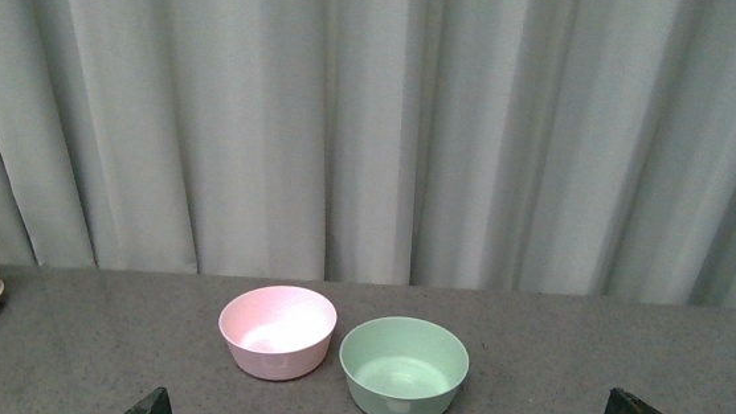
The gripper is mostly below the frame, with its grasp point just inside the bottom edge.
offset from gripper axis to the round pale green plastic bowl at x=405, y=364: 6.3 cm right / 27.0 cm down
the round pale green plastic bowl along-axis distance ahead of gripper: 34.8 cm
